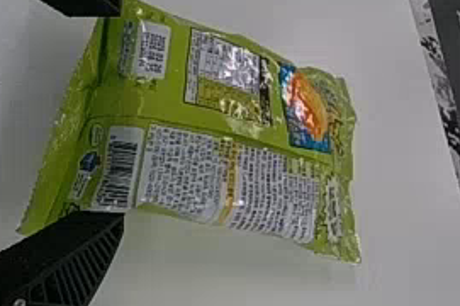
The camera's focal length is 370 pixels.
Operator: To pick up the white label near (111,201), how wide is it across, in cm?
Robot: Approximately 1.6 centimeters.
